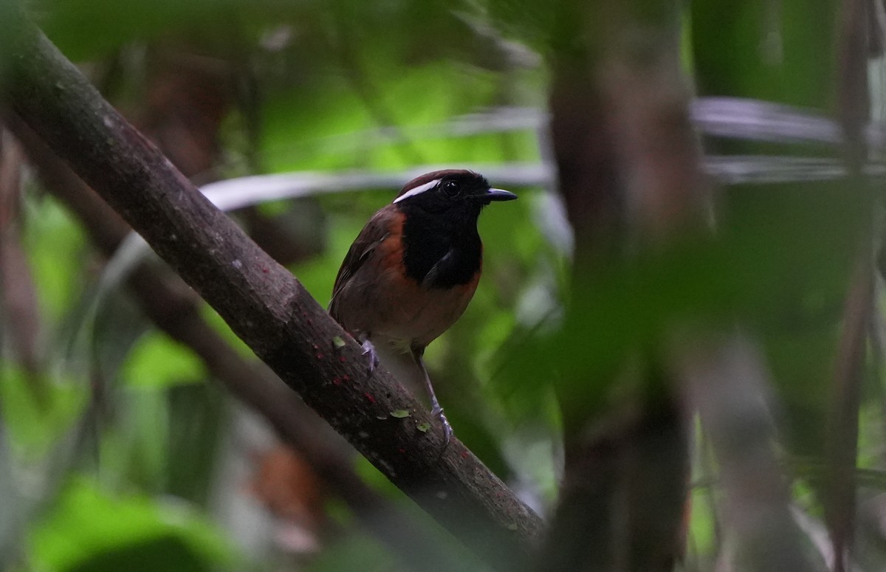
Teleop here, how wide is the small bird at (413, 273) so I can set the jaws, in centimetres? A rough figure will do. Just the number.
6

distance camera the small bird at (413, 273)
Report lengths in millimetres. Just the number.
583

